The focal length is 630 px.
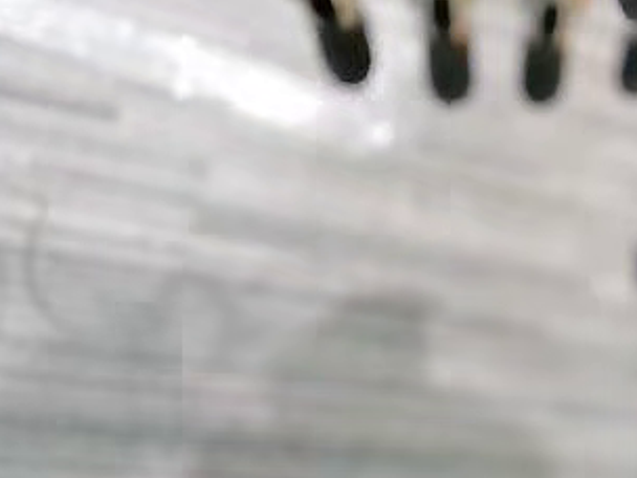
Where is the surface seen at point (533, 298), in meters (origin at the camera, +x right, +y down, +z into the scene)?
(0.218, 0.063, 0.625)

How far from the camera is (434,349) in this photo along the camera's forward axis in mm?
597

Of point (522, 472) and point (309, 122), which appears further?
point (309, 122)

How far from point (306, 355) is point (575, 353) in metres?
0.267

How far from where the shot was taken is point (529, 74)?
17.2 centimetres

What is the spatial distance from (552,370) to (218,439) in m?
0.310

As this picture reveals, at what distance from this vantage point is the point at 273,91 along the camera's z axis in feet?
2.176

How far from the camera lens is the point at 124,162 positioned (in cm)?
61.9

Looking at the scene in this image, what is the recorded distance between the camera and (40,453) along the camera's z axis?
1.765 ft

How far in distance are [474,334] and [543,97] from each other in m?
0.457

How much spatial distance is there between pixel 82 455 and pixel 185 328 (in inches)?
4.52

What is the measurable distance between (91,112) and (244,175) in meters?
0.139

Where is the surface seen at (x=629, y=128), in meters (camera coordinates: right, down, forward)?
(0.376, -0.134, 0.716)

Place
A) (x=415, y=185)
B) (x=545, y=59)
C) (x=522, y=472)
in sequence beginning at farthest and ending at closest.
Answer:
1. (x=415, y=185)
2. (x=522, y=472)
3. (x=545, y=59)

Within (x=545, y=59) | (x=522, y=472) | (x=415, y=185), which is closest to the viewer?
(x=545, y=59)

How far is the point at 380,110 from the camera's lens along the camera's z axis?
674 mm

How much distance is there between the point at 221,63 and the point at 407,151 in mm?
201

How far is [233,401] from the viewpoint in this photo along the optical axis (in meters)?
0.564

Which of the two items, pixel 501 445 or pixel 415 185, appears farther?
pixel 415 185

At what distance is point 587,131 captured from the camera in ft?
2.315

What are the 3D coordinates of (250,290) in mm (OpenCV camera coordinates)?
(-56, 46, 596)

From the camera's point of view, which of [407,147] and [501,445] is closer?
[501,445]

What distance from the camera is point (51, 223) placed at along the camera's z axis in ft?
1.948
